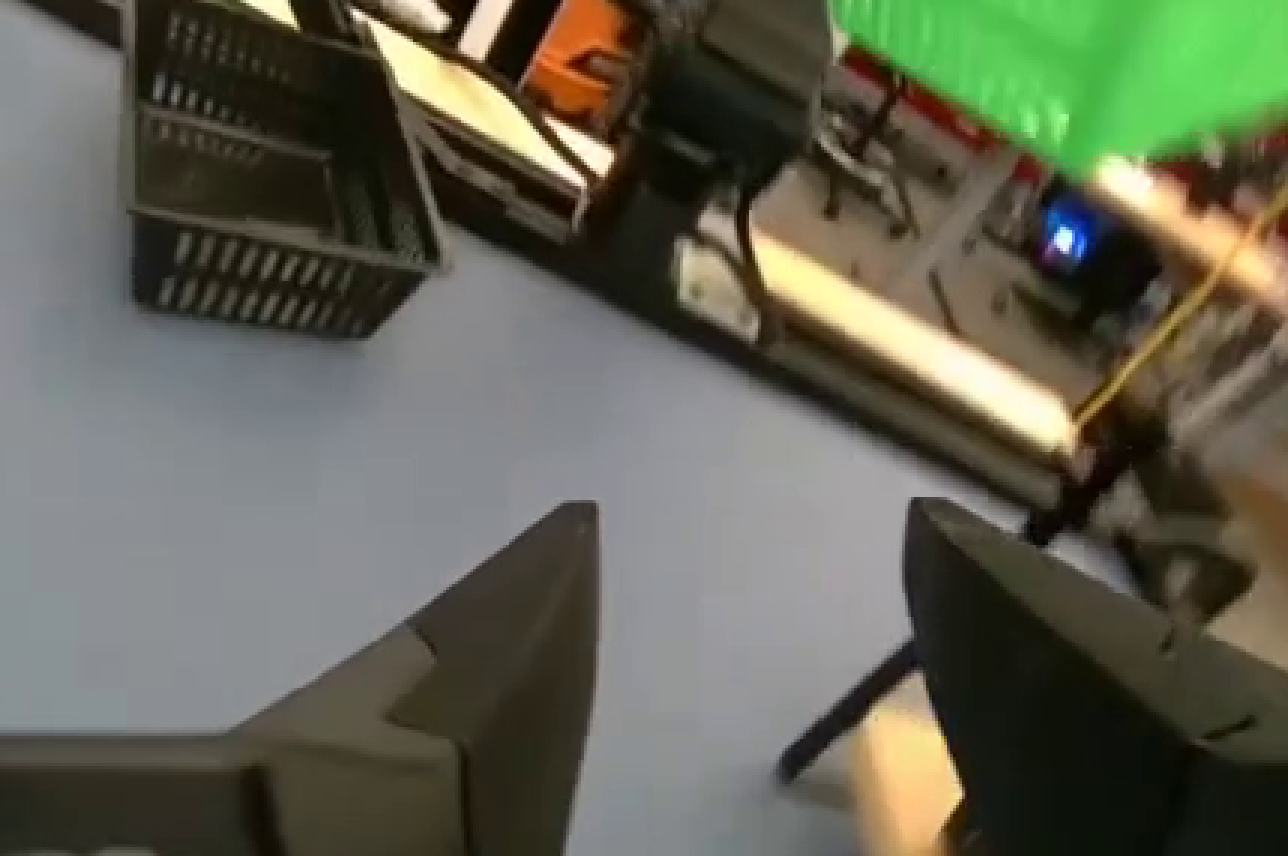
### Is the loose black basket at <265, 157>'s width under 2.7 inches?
nope

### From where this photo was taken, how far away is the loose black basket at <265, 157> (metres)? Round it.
approximately 0.43 metres

